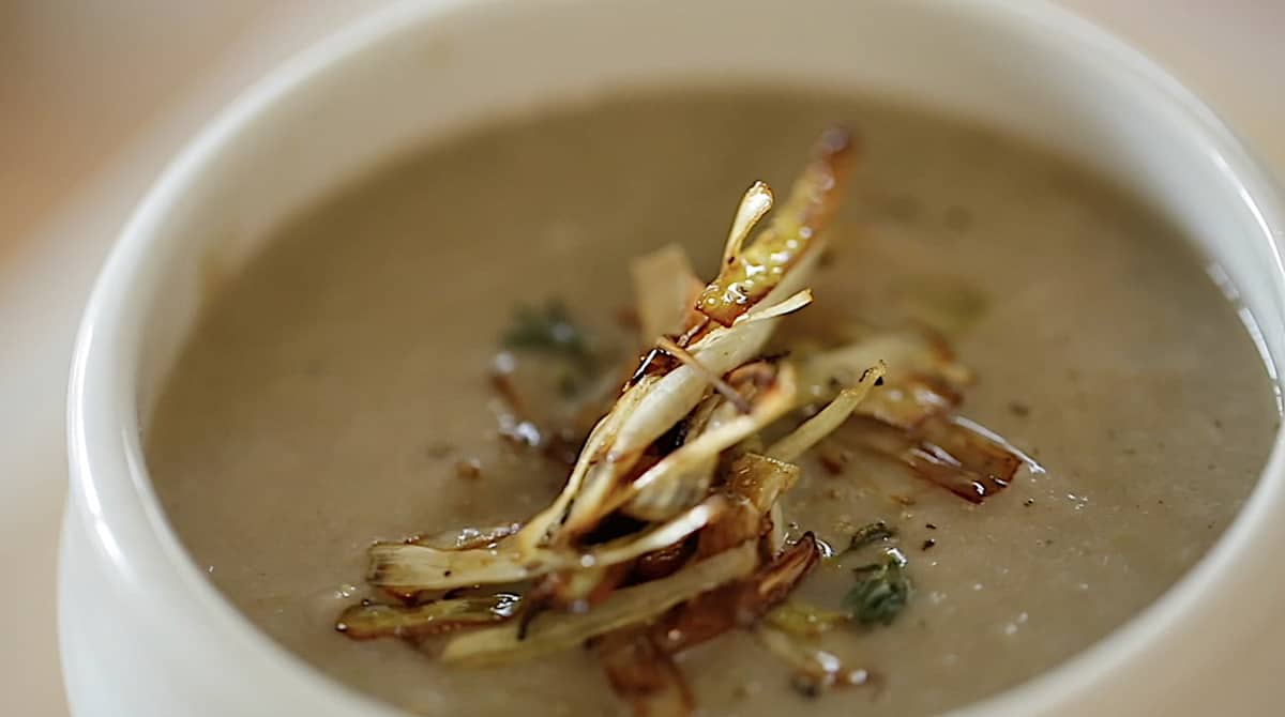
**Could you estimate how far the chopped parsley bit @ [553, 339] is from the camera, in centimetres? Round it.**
about 27 centimetres

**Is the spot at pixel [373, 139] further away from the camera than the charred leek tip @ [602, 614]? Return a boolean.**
true

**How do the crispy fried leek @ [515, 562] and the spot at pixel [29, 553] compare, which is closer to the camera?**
the crispy fried leek @ [515, 562]

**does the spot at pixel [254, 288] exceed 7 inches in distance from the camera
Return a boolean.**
true

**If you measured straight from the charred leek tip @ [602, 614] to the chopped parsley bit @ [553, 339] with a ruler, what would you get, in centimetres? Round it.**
about 6 centimetres

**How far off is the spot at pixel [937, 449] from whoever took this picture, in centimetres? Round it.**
about 25 centimetres

